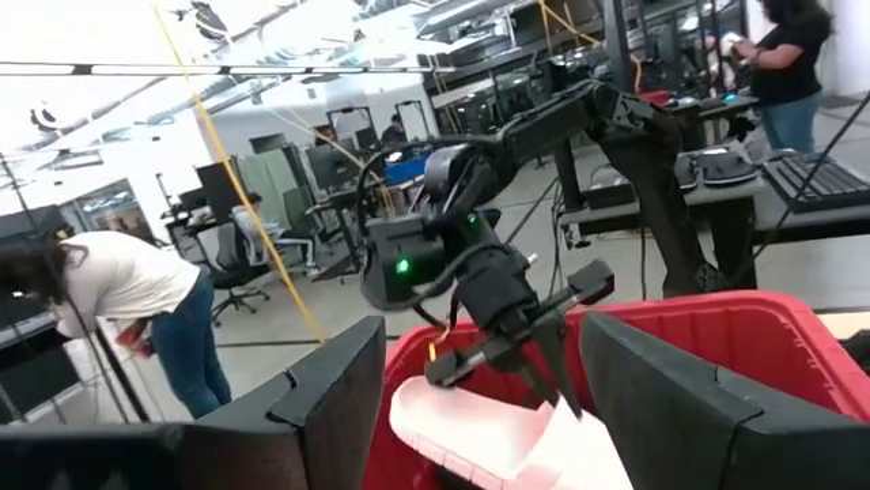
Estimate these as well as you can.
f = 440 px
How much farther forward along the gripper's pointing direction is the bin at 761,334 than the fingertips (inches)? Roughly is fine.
11 in
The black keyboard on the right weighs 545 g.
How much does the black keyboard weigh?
545 g
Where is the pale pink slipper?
The pale pink slipper is in the red bin.
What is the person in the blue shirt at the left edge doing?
The person at the left is wearing a white top, not a blue shirt, and is bending over.
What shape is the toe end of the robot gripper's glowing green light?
Small and round
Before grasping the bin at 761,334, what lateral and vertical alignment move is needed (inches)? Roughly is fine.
right 12 in; down 7 in
